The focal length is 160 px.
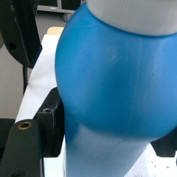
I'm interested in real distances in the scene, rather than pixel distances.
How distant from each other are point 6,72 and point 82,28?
142.7 centimetres

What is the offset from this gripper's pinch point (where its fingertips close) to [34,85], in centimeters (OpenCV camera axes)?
(-13.7, -1.4, 26.9)

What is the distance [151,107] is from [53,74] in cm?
37.9

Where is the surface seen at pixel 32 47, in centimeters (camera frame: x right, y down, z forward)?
(-2.8, -2.1, 8.1)

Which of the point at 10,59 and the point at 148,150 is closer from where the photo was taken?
the point at 148,150

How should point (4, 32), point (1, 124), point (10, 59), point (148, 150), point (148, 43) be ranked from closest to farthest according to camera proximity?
point (148, 43)
point (4, 32)
point (148, 150)
point (1, 124)
point (10, 59)

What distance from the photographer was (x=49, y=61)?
43.9cm

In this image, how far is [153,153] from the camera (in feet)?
0.976

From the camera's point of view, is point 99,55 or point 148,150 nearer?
point 99,55

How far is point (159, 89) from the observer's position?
0.048 m

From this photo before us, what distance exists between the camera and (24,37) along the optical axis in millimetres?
72

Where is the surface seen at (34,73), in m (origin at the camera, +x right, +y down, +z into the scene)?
(-0.138, -0.038, 0.406)

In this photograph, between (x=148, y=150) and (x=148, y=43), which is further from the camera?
(x=148, y=150)

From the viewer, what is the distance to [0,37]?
5.282 feet

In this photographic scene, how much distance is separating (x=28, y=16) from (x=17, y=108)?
1.139 m

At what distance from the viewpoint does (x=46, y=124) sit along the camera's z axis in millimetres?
75

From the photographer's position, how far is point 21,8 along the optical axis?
6.6 cm

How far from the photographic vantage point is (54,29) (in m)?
0.566

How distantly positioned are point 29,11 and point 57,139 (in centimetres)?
6.2

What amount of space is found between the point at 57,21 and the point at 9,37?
6.439ft

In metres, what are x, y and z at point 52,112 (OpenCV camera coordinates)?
(-0.017, 0.011, 0.076)

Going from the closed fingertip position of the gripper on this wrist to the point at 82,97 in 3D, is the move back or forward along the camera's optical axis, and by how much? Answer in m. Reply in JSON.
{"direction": "back", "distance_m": 0.060}

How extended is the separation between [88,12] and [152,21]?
0.065 ft

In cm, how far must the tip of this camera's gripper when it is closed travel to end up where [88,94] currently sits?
6.2

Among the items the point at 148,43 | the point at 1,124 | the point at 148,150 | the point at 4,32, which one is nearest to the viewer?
the point at 148,43

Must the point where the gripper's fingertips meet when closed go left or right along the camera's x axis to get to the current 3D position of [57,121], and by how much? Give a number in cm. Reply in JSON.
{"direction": "left", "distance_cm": 2.3}

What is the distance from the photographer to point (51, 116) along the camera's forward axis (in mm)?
75
